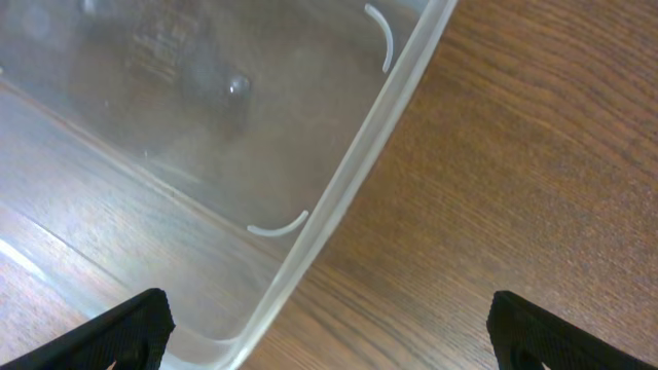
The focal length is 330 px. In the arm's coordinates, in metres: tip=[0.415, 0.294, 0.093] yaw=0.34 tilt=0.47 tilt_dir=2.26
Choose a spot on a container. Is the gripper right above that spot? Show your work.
Container: pixel (202, 112)
Where the gripper would land: (356, 245)
Gap right in the picture ~ -0.097 m
Gap up in the picture ~ 0.081 m
Picture right, in the arm's axes = (cos(yaw), sin(yaw)) = (cos(0.34), sin(0.34)) = (0.943, 0.333)
Picture up, in the arm's axes = (-sin(yaw), cos(yaw)) = (-0.333, 0.943)
Move = gap right * picture right + gap up * picture up = -0.097 * (0.943, 0.333) + 0.081 * (-0.333, 0.943) = (-0.118, 0.044) m
Target = tip + move = (0.415, 0.294) + (-0.118, 0.044) = (0.297, 0.338) m
Length of the move = sqrt((-0.118)**2 + 0.044**2) = 0.126 m
Lined up (within 0.02 m)? 0.126 >= 0.02, so no
